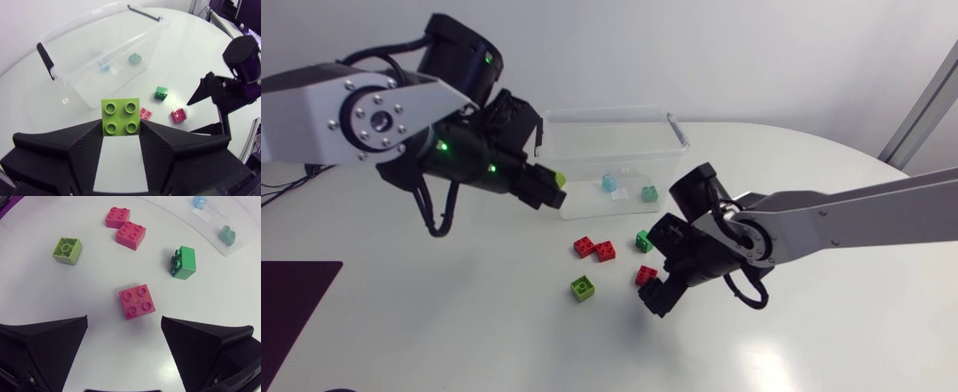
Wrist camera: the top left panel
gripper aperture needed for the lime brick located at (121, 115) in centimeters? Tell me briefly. Probably around 3.2 cm.
